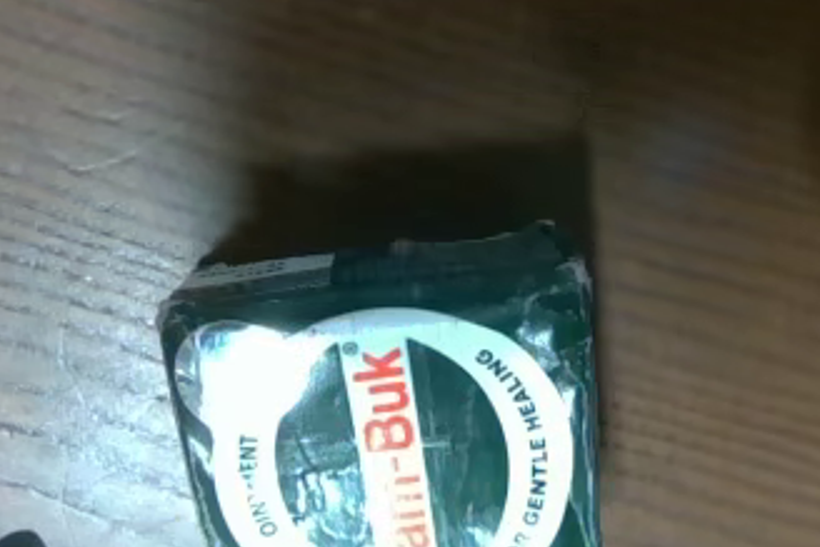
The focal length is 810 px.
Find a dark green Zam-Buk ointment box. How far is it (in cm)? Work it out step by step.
Pixel: (381, 370)
Endpoints: (191, 473), (593, 422)
Size in pixels = sqrt((593 - 191)**2 + (473 - 422)**2) = 405 px
True size ~ 6.0 cm
Distance = focal length * true size / size in pixels = 810 * 6.0 / 405 = 12.0 cm
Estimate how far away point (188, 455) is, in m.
0.12
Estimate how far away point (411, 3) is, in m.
0.13
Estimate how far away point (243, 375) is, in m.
0.12
